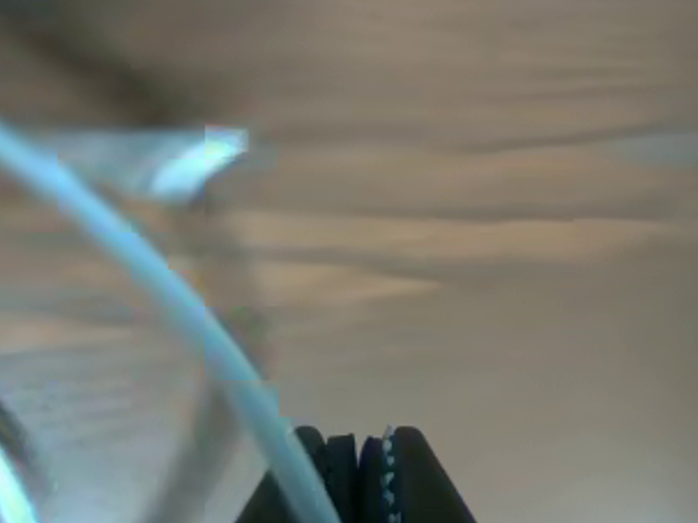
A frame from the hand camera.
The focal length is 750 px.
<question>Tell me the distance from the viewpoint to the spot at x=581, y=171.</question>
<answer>Maybe 12.3 in.</answer>
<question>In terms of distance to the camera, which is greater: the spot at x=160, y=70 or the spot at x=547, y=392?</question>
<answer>The spot at x=547, y=392 is the more distant one.</answer>
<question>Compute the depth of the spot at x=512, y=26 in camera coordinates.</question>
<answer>It's 11.6 in away.</answer>
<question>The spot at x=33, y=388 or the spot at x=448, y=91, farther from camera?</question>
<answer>My answer is the spot at x=448, y=91.</answer>
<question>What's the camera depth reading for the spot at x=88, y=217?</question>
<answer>Roughly 8.5 in from the viewpoint.</answer>
